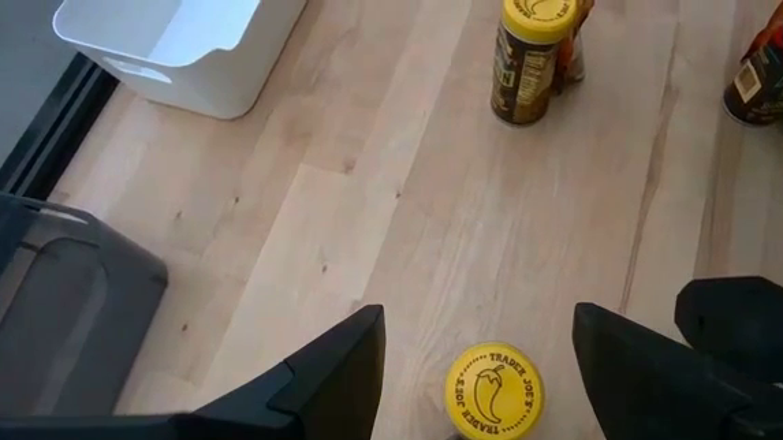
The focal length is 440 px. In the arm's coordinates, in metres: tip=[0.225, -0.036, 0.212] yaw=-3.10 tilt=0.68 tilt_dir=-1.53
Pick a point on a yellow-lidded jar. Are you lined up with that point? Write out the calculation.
Yellow-lidded jar: at (493, 394)
Spot straight below the gripper: (456, 365)
Error right in the image ≈ 0.017 m
Error up in the image ≈ -0.014 m
Image right, in the arm's axes = (cos(yaw), sin(yaw)) = (cos(-3.10), sin(-3.10)) = (-0.999, -0.042)
Image up, in the arm's axes = (-sin(yaw), cos(yaw)) = (0.042, -0.999)
Move = error right × image right + error up × image up = 0.017 × (-0.999, -0.042) + (-0.014) × (0.042, -0.999) = (-0.018, 0.013) m
New position = tip + move = (0.225, -0.036) + (-0.018, 0.013) = (0.207, -0.023) m
Distance to move = √((-0.018)² + 0.013²) = 0.022 m
Lined up (within 0.02 m)? 0.022 ≥ 0.02, so no
